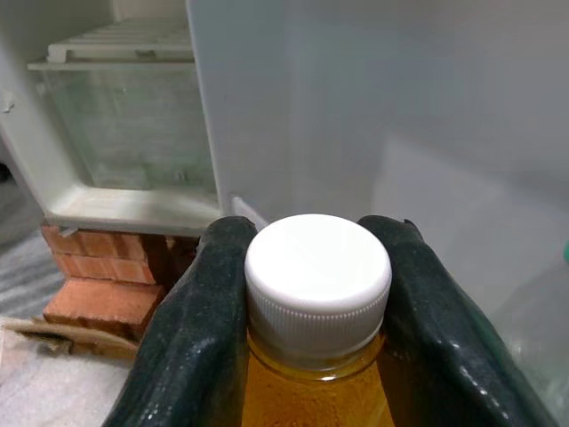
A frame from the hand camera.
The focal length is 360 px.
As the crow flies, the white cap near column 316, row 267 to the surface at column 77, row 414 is 71.8 centimeters.
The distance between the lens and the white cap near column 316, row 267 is 6.7 centimeters.
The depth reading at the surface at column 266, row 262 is 6.8 centimeters.
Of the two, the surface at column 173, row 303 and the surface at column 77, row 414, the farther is the surface at column 77, row 414.
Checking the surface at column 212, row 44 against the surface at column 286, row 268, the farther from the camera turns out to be the surface at column 212, row 44.
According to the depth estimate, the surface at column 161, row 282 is 73.0 centimeters from the camera.
